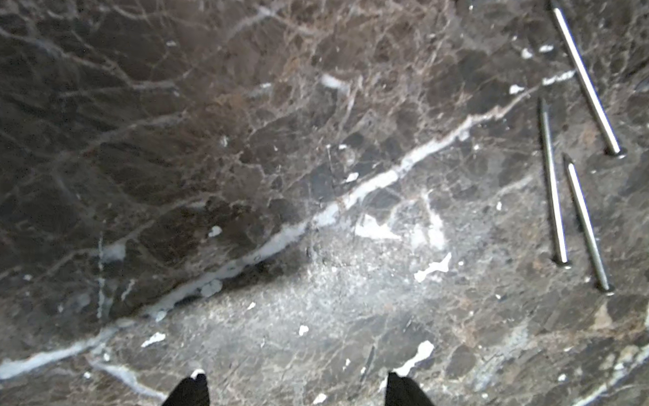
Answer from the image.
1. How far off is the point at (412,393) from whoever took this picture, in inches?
Seen from the camera, the point at (412,393) lies at a depth of 3.5 in.
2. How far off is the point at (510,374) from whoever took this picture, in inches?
Seen from the camera, the point at (510,374) lies at a depth of 7.1 in.
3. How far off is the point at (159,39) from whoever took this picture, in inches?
Seen from the camera, the point at (159,39) lies at a depth of 4.0 in.
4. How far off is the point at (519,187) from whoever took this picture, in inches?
Seen from the camera, the point at (519,187) lies at a depth of 6.1 in.
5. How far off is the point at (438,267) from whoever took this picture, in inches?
Seen from the camera, the point at (438,267) lies at a depth of 6.0 in.
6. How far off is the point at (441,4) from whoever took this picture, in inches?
Seen from the camera, the point at (441,4) lies at a depth of 5.0 in.
